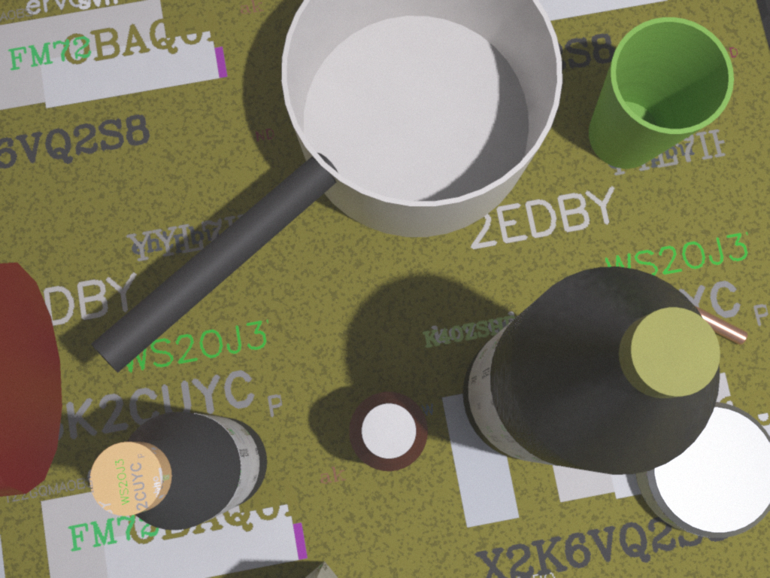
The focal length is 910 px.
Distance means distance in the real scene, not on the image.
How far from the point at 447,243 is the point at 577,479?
7.15 inches

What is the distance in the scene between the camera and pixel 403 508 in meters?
0.60

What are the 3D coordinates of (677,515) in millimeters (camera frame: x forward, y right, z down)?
(566, 183, 141)

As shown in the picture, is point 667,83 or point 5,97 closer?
point 667,83

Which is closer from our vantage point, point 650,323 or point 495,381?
point 650,323

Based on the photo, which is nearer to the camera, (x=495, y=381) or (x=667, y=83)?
(x=495, y=381)

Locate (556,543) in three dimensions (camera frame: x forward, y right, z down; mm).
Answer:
(597, 113, 167)

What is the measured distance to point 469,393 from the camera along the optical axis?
56.5 cm

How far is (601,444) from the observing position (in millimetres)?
358

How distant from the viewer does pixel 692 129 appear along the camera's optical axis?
1.745 feet

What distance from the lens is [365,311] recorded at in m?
0.62

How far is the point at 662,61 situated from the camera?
1.918 ft

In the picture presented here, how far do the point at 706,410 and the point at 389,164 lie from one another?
1.064ft

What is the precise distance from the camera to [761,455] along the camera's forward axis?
22.52 inches

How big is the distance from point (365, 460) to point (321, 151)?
8.86 inches

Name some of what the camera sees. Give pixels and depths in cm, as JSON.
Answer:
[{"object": "pot", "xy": [386, 131], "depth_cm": 63.7}]

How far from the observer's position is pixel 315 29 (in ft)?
1.95

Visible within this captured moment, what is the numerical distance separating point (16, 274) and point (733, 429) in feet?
1.42
